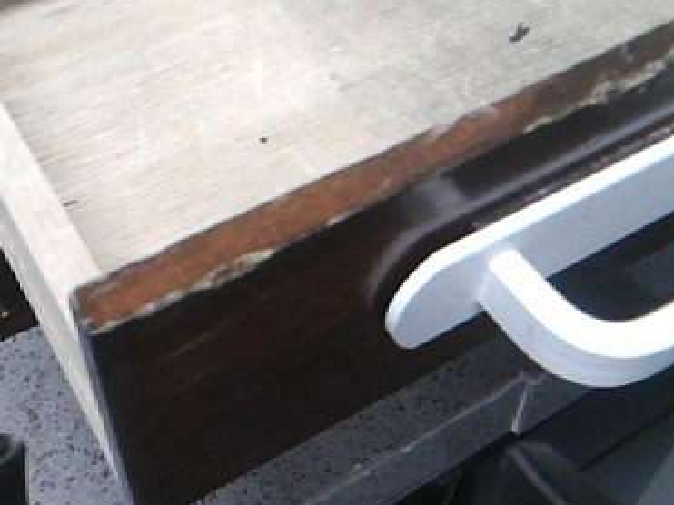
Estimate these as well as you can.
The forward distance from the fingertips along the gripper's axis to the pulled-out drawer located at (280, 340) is 4.6 cm.
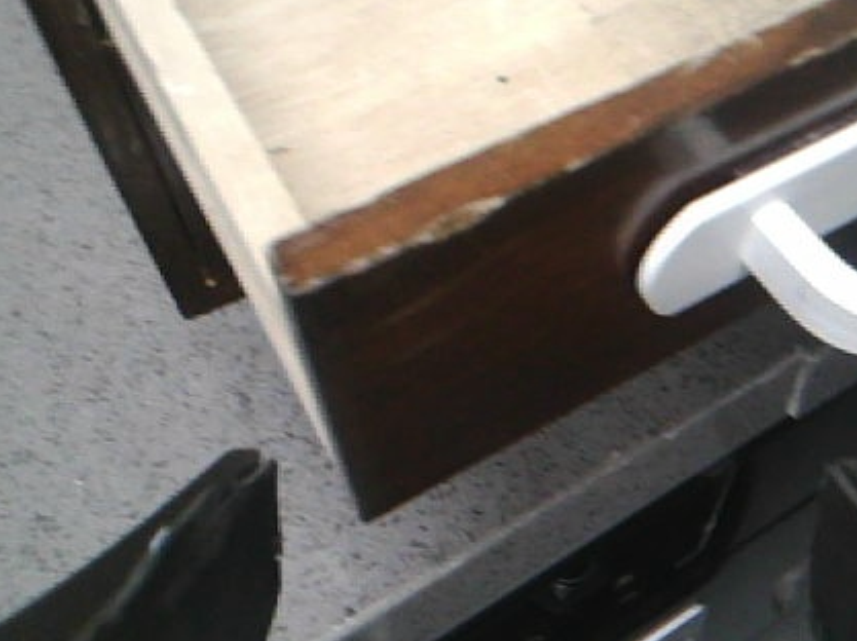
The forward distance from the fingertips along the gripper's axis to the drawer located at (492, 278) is 4.0 cm.
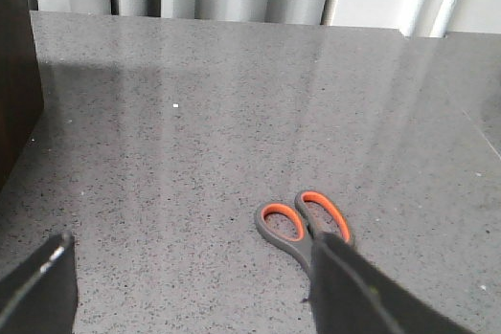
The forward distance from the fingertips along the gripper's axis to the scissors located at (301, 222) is 24.5 cm.
